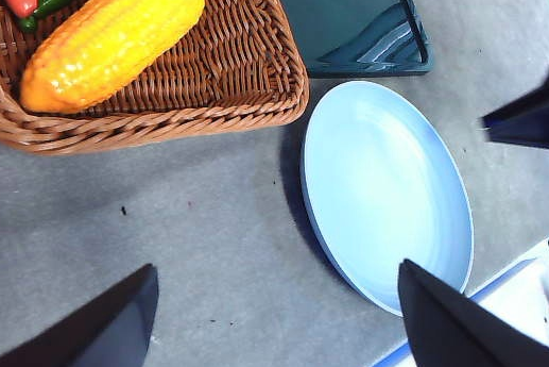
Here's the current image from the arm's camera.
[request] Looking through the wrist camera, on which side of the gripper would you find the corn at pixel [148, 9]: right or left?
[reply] left
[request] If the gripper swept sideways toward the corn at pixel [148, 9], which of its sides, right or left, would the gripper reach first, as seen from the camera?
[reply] right
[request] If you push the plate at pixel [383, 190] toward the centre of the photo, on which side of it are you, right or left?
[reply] right
